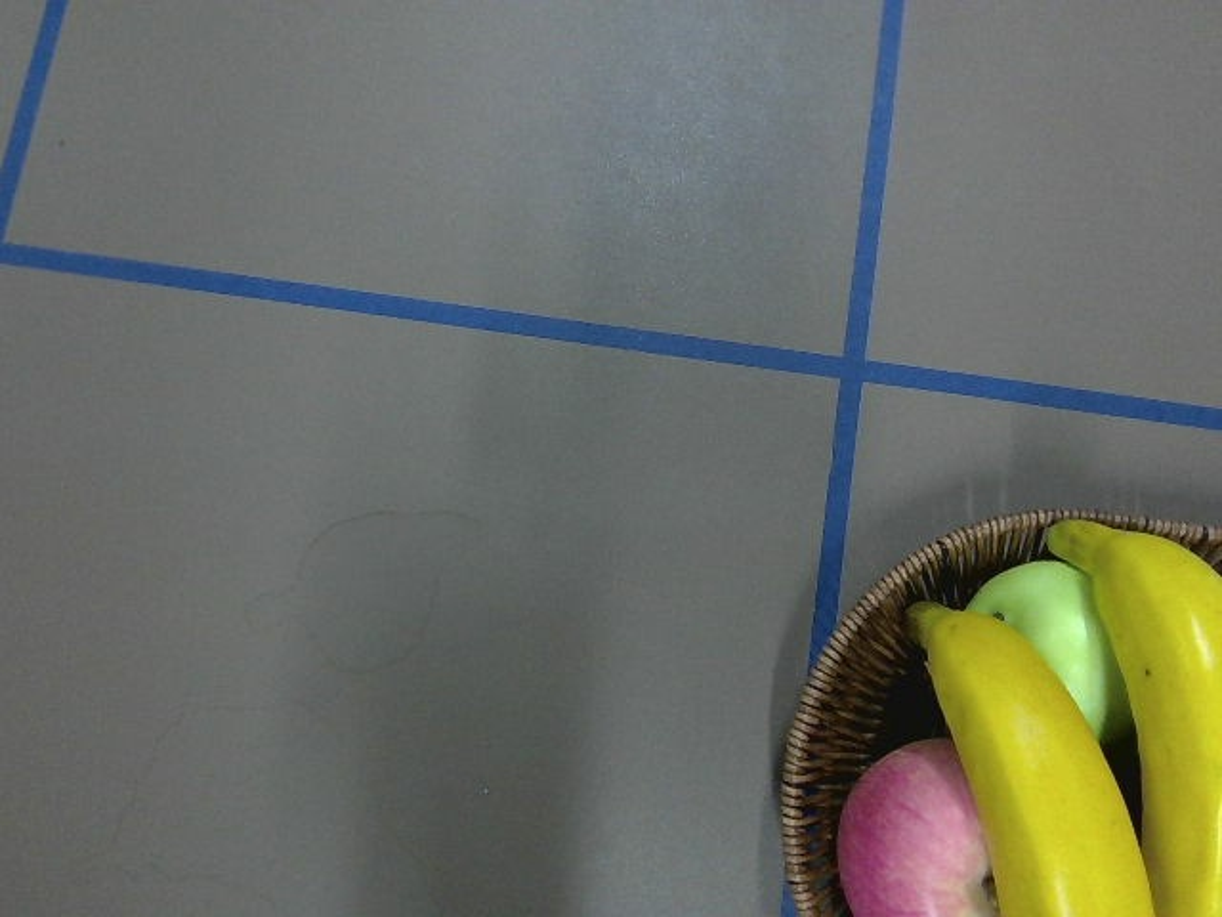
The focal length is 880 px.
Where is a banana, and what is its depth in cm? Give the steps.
Position in the image: (1054, 816)
Edge pixels: (969, 780), (1095, 740)
Size in pixels = sqrt((1095 - 969)^2 + (780 - 740)^2) = 132 px
True size: about 4.0 cm
Distance from the camera = focal length * true size / size in pixels = 880 * 4.0 / 132 = 26.7 cm
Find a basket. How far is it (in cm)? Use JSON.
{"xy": [867, 702], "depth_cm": 36.1}
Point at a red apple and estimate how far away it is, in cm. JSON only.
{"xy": [909, 839], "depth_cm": 29.6}
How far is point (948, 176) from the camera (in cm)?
41.0
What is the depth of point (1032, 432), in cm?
39.3
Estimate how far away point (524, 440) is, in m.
0.394
